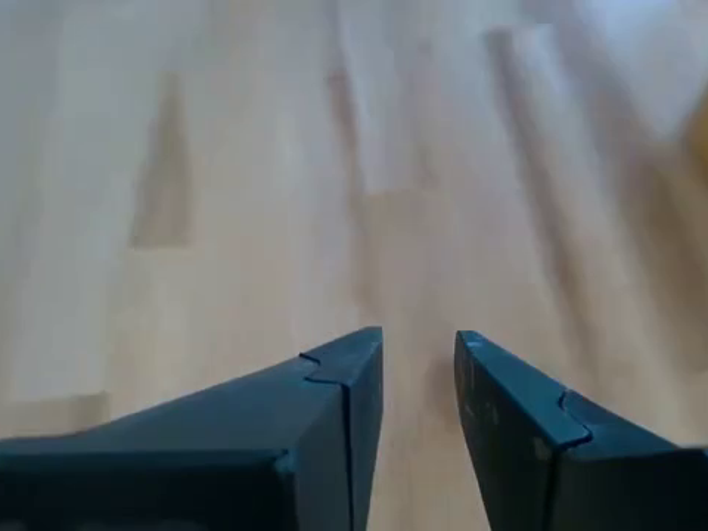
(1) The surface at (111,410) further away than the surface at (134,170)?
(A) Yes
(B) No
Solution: B
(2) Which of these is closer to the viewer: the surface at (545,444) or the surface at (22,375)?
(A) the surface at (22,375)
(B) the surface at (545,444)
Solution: B
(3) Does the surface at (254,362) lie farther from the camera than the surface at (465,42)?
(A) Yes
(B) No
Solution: B
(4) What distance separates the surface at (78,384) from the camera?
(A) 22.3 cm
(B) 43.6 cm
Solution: A
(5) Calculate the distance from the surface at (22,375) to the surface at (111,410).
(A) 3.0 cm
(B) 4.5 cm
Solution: B
